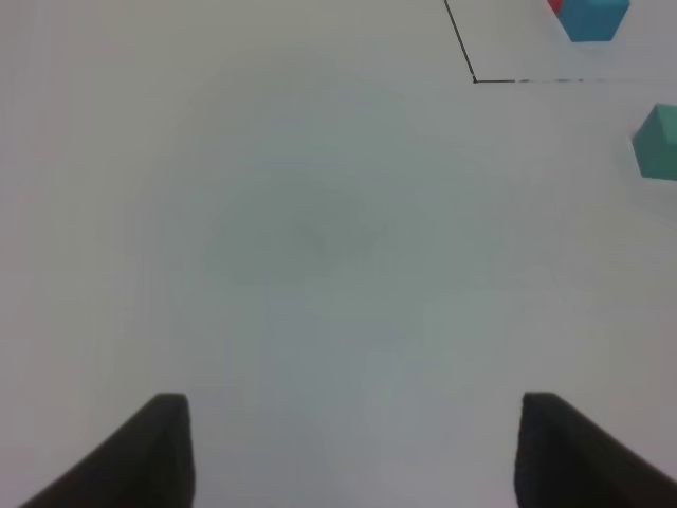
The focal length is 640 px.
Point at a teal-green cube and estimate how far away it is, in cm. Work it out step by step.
Location: (654, 142)
Endpoints: (654, 107), (654, 178)
Size in pixels = 178 - 107 = 71 px
True size: about 5.3 cm
Depth = focal length * true size / size in pixels = 640 * 5.3 / 71 = 47.8 cm
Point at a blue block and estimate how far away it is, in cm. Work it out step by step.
Location: (588, 20)
Endpoints: (561, 21), (620, 21)
Size in pixels = 620 - 561 = 59 px
True size: about 5.1 cm
Depth = focal length * true size / size in pixels = 640 * 5.1 / 59 = 55.3 cm
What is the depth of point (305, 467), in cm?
34.3
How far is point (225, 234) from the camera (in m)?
0.427
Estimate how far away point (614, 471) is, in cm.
9.1
